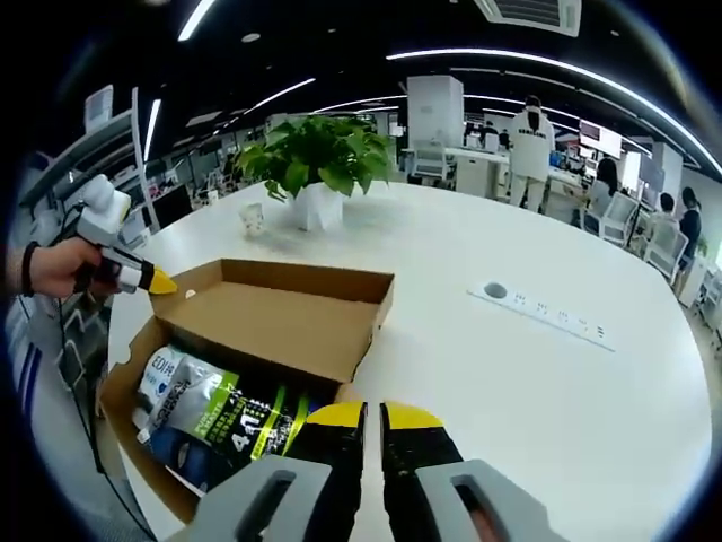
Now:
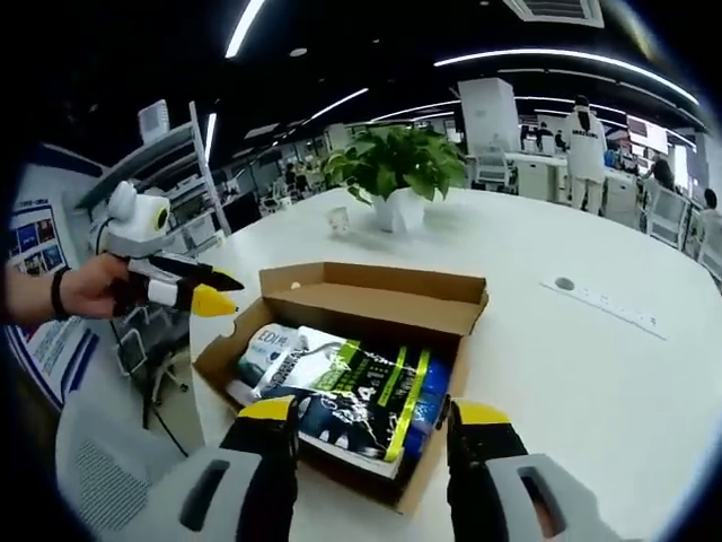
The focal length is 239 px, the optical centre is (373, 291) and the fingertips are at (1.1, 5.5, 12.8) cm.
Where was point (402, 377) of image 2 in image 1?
[277, 426]
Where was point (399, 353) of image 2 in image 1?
[277, 395]
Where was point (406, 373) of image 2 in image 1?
[283, 420]
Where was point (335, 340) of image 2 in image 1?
[215, 373]
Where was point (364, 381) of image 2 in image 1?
[238, 427]
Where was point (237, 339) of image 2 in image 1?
[133, 365]
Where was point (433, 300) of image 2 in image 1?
[332, 303]
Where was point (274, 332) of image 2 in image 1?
[165, 358]
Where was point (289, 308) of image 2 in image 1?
[176, 331]
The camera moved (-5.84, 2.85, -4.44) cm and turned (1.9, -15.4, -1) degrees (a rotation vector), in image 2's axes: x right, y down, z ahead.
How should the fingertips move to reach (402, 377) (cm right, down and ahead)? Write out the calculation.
Same point in image 1: (277, 426)
Lens distortion: too large to triangulate
Depth by eye: about 20.5 cm
Right of the camera: about 2.6 cm
Down from the camera: about 7.8 cm
From the fingertips = (right, down, depth) - fingertips = (2.6, 7.8, 20.5) - (1.1, 5.5, 12.8) = (1.5, 2.3, 7.7) cm
Would closing now pinch that exact spot? no
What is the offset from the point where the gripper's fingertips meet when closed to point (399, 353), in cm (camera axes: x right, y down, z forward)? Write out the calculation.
Same point in image 1: (277, 395)
Lens distortion: too large to triangulate
Depth by eye: about 23.0 cm
Right of the camera: about 2.6 cm
Down from the camera: about 6.2 cm
From the fingertips = (right, down, depth) - fingertips = (2.6, 6.2, 23.0) - (1.1, 5.5, 12.8) = (1.5, 0.7, 10.2) cm
Would closing now pinch that exact spot? no
